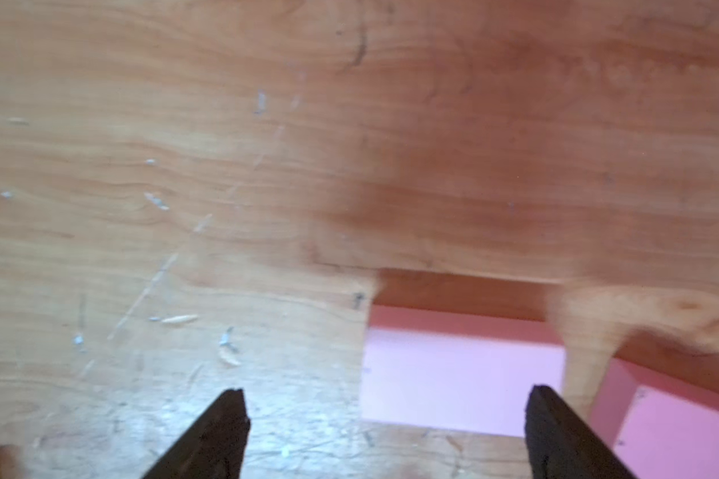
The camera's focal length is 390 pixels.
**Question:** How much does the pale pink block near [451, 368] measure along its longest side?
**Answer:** 0.059m

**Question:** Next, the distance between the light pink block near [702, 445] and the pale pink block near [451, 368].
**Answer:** 0.078m

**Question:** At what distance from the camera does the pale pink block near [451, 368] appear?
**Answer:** 0.115m

